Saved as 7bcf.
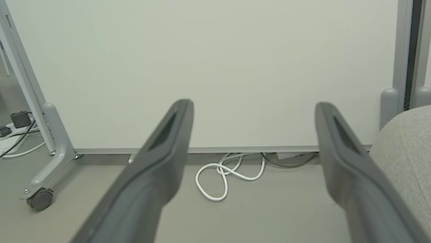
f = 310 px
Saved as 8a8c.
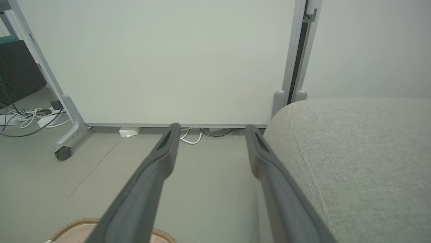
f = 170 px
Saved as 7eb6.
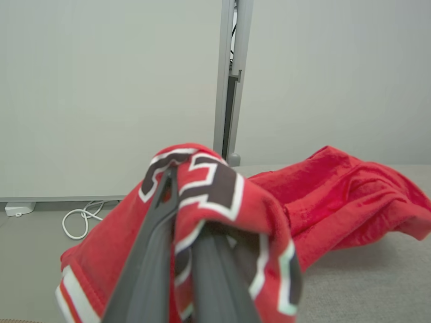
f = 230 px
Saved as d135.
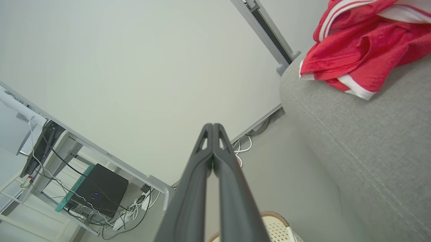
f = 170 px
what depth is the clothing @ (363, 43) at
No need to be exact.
20 centimeters.

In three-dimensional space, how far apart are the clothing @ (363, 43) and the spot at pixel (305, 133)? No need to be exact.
18 centimeters.

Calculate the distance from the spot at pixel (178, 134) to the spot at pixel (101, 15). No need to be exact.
59 centimeters.

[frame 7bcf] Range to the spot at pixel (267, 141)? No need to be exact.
86 centimeters.

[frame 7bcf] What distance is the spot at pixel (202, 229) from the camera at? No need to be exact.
77 centimeters.

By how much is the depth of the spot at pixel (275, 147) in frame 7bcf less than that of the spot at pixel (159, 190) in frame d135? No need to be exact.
24 centimeters.

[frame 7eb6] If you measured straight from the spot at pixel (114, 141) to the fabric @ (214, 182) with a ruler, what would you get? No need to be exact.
71 centimeters.

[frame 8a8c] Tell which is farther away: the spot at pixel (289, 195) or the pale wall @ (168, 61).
The pale wall @ (168, 61).

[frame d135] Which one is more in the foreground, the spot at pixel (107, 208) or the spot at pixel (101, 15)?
The spot at pixel (101, 15).

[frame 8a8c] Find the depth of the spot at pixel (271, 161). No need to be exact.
7 centimeters.

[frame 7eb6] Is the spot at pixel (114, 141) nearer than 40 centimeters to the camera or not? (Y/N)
N.

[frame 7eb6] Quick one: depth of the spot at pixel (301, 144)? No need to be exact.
80 centimeters.

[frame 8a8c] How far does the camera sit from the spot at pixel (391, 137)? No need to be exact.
21 centimeters.

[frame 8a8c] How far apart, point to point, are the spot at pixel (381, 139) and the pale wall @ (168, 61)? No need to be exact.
61 centimeters.

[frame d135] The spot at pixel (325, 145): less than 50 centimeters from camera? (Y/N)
Y.

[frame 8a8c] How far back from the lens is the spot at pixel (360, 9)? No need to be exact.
45 centimeters.

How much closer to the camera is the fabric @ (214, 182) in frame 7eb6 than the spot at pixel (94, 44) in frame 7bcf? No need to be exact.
77 centimeters.

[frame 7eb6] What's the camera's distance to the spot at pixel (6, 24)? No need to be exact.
50 centimeters.

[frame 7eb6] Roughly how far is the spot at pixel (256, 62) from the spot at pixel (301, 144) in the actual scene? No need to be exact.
31 centimeters.

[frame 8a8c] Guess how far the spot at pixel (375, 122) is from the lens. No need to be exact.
24 centimeters.

